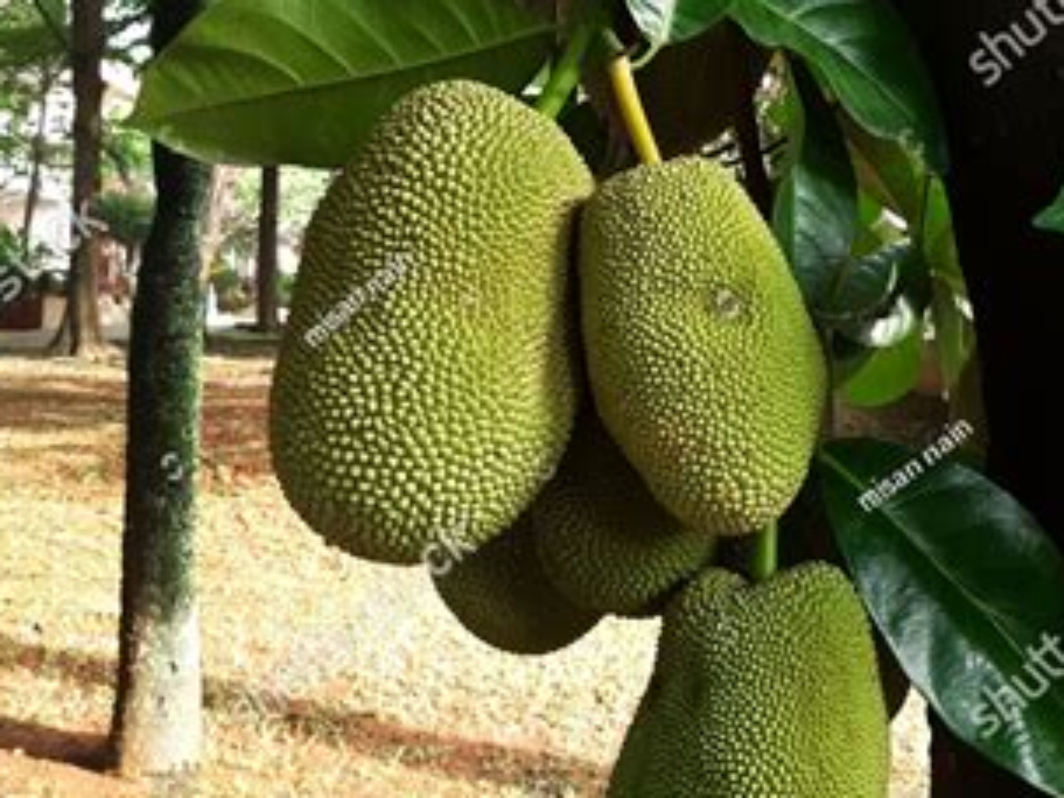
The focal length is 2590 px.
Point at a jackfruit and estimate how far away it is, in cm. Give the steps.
Pixel: (432, 330)
Edges: (379, 561), (488, 89)
Size in the image = √((488 − 379)² + (561 − 89)²) = 484 px
Actual size ≈ 26.9 cm
Depth = focal length × actual size ÷ size in the image = 2590 × 26.9 ÷ 484 = 143.9 cm
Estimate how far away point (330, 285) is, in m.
1.458
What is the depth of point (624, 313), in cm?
144.4
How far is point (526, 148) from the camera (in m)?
1.490
